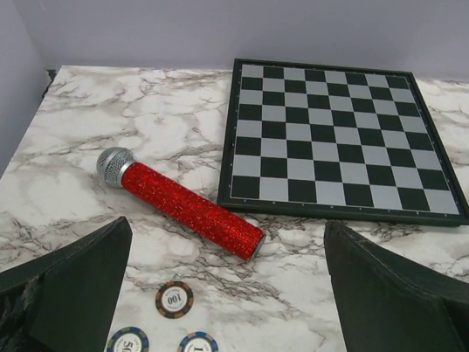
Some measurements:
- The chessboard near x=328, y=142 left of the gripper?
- no
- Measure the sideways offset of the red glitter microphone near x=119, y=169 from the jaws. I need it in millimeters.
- Something like 141 mm to the left.
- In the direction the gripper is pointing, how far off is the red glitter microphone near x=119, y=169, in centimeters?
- The red glitter microphone near x=119, y=169 is 20.1 cm ahead.
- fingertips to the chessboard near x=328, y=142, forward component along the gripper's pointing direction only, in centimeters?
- Roughly 27.8 cm ahead of the tips.
